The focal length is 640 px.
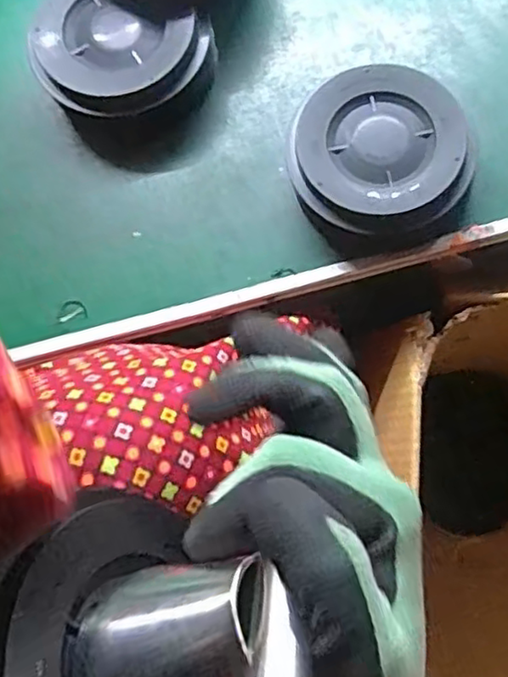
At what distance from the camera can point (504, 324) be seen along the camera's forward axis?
73.8cm

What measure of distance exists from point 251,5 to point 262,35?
29mm

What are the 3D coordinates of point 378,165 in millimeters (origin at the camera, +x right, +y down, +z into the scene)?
(82, -113, 398)

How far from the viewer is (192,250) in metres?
0.452

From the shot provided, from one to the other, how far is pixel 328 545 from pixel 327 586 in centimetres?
1.1

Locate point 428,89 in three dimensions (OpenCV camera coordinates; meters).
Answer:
(0.116, -0.165, 0.397)

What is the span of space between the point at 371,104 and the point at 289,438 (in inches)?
10.59

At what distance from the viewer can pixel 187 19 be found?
434mm

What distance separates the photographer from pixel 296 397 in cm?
24.2

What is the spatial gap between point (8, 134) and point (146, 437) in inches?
11.16

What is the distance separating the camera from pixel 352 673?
19.4 cm

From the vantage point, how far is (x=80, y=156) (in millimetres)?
478

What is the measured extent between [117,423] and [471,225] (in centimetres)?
25.7

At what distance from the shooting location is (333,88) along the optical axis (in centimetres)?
41.3

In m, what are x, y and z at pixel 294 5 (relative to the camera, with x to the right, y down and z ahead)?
(0.033, -0.256, 0.473)

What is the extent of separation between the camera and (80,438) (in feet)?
1.055

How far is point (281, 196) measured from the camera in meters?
0.445
